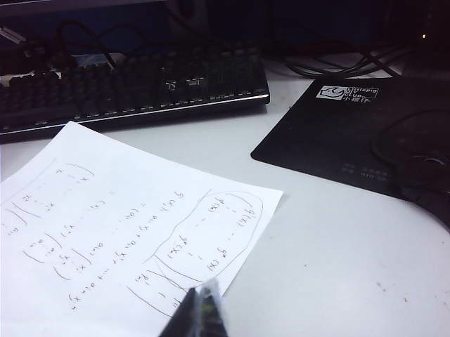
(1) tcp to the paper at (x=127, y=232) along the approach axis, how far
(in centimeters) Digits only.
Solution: 14.5
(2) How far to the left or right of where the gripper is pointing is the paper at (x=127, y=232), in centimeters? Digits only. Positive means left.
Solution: 8.3
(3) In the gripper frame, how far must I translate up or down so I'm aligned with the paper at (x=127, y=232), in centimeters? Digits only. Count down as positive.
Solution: 11.3
